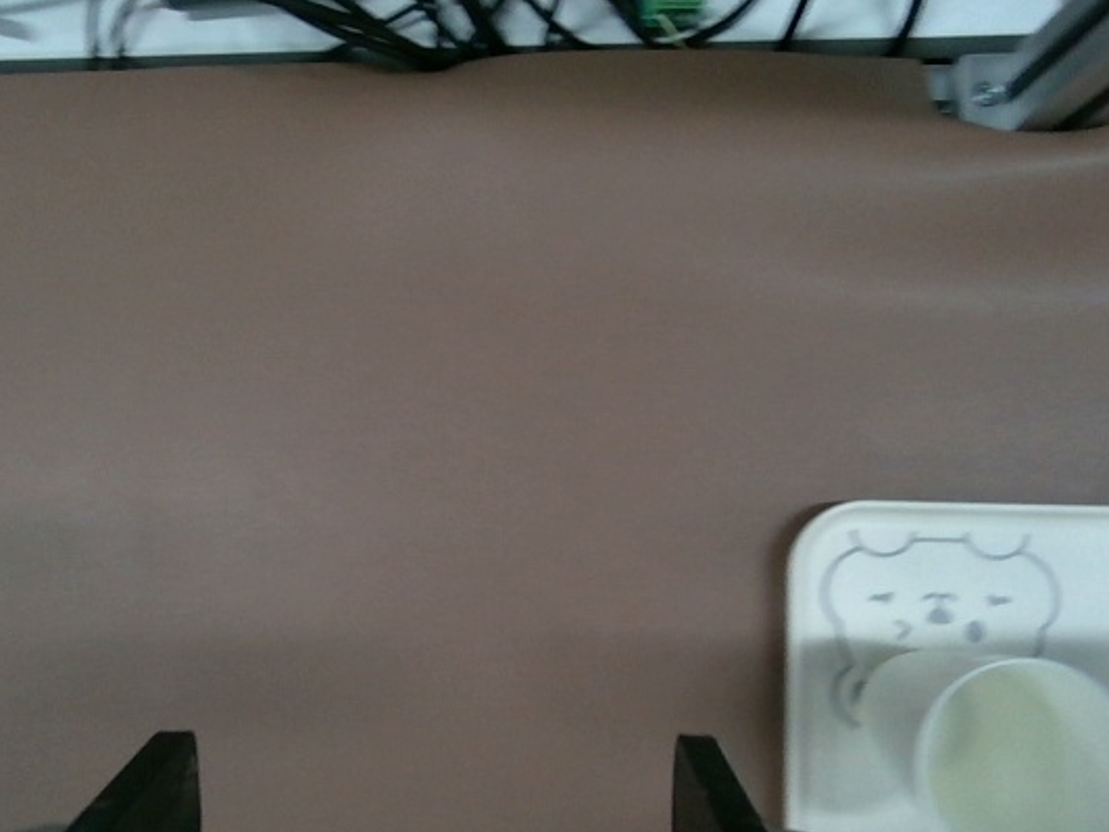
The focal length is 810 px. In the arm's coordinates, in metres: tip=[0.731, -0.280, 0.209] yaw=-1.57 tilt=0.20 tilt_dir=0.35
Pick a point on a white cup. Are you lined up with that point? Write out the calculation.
White cup: pixel (1014, 753)
Spot straight below the gripper: (497, 648)
Error right in the image ≈ 0.227 m
Error up in the image ≈ -0.047 m
Image right, in the arm's axes = (cos(yaw), sin(yaw)) = (cos(-1.57), sin(-1.57)) = (0.001, -1.000)
Image up, in the arm's axes = (-sin(yaw), cos(yaw)) = (1.000, 0.001)
Move = error right · image right + error up · image up = 0.227 · (0.001, -1.000) + (-0.047) · (1.000, 0.001) = (-0.047, -0.227) m
Target = tip + move = (0.731, -0.280) + (-0.047, -0.227) = (0.684, -0.507) m
Length of the move = √((-0.047)² + (-0.227)²) = 0.232 m
Lined up (within 0.02 m)? 0.232 ≥ 0.02, so no
